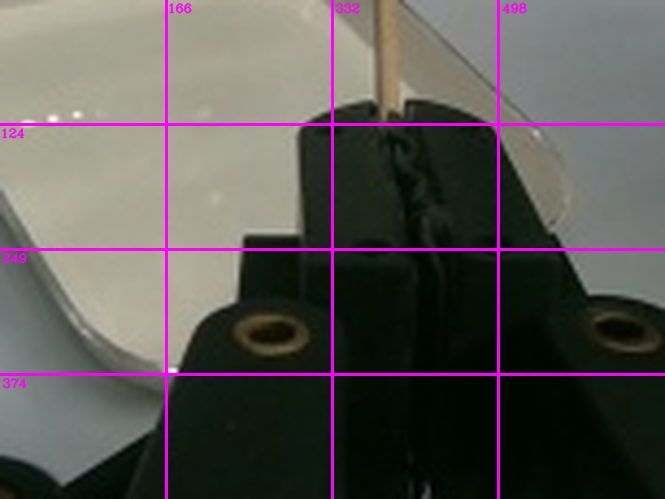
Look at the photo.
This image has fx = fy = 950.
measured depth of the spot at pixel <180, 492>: 2.3 inches
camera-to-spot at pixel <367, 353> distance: 3.2 inches
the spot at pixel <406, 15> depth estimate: 11.7 inches
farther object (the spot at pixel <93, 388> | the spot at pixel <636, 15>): the spot at pixel <636, 15>
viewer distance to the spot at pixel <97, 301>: 8.5 inches
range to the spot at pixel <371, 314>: 3.1 inches
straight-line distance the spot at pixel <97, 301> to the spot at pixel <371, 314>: 5.8 inches
